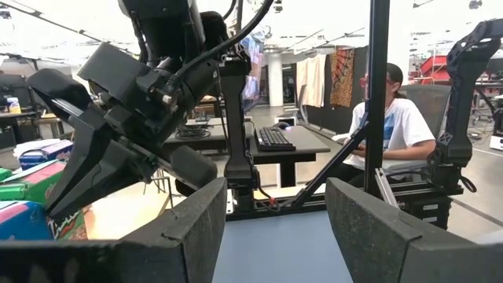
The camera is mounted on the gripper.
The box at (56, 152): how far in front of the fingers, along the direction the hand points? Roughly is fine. 26 cm forward.
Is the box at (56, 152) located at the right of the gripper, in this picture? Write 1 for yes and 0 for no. 0
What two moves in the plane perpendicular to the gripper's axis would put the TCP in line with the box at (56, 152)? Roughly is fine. 31 cm left, 9 cm down.
